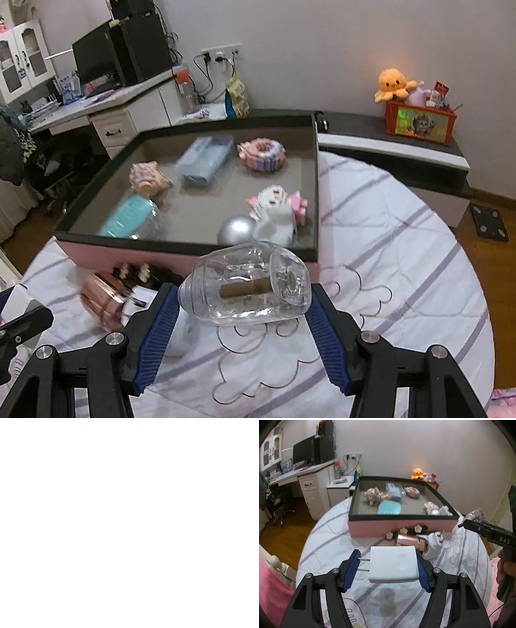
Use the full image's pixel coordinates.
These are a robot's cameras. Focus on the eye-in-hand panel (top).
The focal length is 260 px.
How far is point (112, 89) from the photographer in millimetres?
1245

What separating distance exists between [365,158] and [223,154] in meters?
0.822

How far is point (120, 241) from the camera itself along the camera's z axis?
0.196 m

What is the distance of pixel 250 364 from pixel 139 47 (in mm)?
1411

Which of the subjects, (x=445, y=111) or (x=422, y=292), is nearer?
(x=422, y=292)

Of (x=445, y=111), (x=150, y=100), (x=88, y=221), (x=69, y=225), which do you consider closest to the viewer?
(x=69, y=225)

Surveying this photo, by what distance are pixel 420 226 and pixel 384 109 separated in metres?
1.158

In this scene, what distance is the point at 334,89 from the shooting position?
1174mm

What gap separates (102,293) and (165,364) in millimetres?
79

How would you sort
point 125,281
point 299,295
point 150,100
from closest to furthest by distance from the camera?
1. point 299,295
2. point 125,281
3. point 150,100

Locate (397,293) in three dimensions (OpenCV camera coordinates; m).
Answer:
(0.118, 0.068, 0.183)

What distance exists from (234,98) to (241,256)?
4.087ft

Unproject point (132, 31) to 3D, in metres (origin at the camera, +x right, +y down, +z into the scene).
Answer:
(-0.601, -0.912, 0.935)

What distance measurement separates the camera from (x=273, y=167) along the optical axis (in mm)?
327

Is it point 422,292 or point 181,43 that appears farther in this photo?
point 181,43

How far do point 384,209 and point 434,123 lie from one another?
98.4 centimetres

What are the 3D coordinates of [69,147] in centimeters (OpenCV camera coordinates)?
(-139.9, -49.4, 150.0)

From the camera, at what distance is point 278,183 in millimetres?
313

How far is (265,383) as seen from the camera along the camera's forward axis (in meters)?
0.148

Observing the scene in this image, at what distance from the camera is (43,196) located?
185.5 cm

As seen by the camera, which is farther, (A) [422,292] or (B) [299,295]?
(A) [422,292]

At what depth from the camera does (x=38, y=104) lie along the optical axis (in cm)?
156.5

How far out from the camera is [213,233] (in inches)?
10.34
